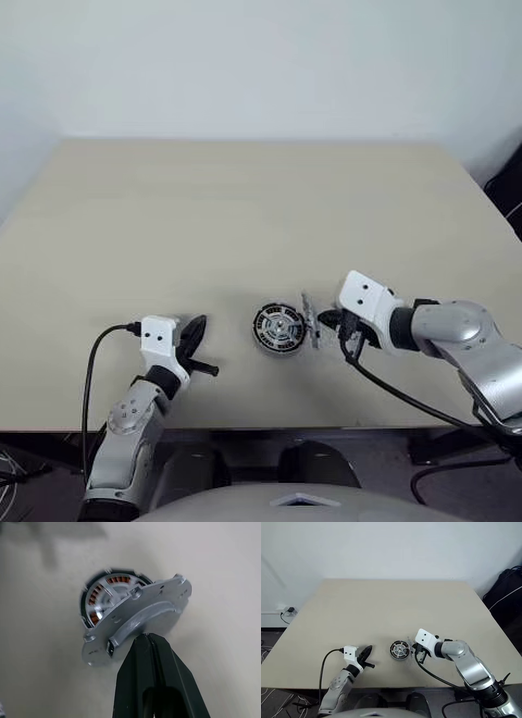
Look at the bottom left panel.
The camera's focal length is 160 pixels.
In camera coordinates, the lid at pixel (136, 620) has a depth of 96 millimetres.
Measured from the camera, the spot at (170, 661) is 65 millimetres away.
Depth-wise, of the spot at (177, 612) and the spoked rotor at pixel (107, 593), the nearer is the spot at (177, 612).
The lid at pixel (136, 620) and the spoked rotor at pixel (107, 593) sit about 55 millimetres from each other.
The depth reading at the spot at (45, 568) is 200 millimetres.
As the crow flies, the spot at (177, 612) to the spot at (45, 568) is 173 millimetres.
